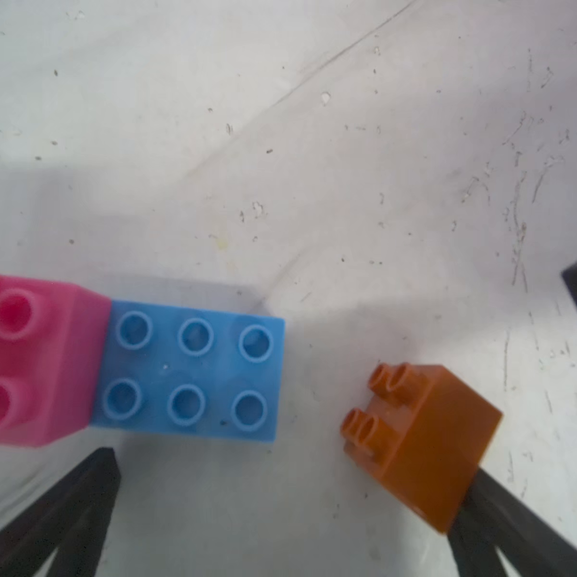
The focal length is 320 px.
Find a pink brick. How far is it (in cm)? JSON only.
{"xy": [33, 383], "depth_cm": 6.5}
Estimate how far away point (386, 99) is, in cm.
13.5
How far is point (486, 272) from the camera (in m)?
0.124
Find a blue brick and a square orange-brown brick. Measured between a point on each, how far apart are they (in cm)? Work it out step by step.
Blue brick: pixel (190, 369), depth: about 8.7 cm
Square orange-brown brick: pixel (421, 433), depth: about 7.9 cm
Gap across the image: about 6.0 cm
Depth gap = 8.7 - 7.9 = 0.8 cm
Total distance = sqrt(gap across the image^2 + depth gap^2) = sqrt(6.0^2 + 0.8^2) = 6.1 cm
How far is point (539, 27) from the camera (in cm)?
15.1
